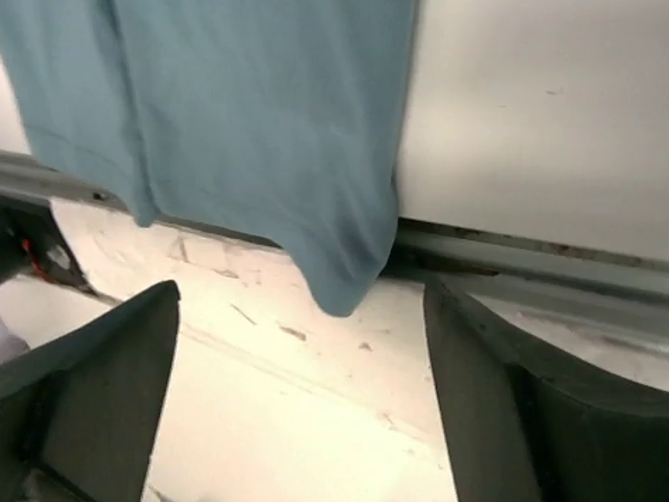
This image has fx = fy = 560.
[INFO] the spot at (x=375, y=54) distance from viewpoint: 16.3 cm
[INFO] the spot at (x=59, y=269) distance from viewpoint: 45.5 cm
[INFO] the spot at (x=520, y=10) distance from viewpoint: 13.4 cm
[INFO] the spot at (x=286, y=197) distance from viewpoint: 22.5 cm
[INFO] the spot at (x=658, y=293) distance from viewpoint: 15.9 cm
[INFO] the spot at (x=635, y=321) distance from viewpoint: 16.8 cm
